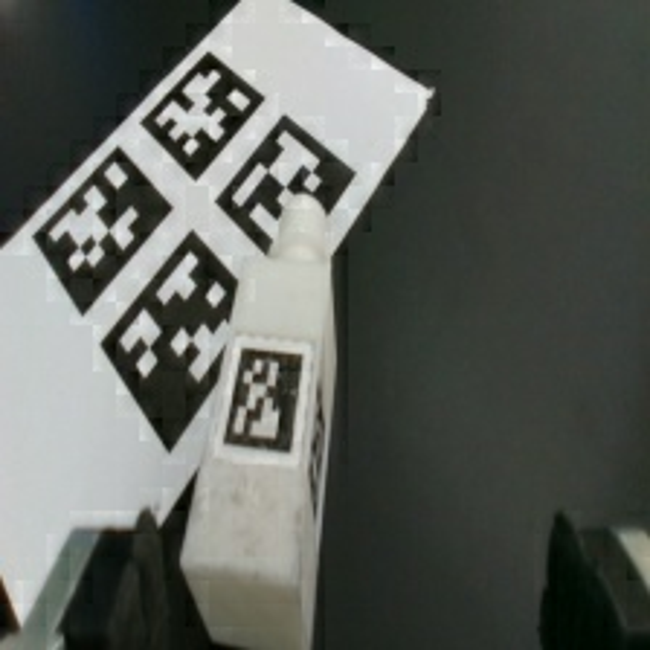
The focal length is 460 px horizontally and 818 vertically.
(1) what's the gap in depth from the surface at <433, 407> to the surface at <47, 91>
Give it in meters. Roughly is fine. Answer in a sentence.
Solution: Depth-wise, the surface at <47, 91> exceeds the surface at <433, 407> by 0.10 metres.
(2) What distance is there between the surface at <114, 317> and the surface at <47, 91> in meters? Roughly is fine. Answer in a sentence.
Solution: The estimated distance from the surface at <47, 91> to the surface at <114, 317> is 0.13 metres.
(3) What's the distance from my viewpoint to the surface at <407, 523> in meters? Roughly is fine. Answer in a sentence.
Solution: The z-distance from the camera to the surface at <407, 523> is 0.15 metres.
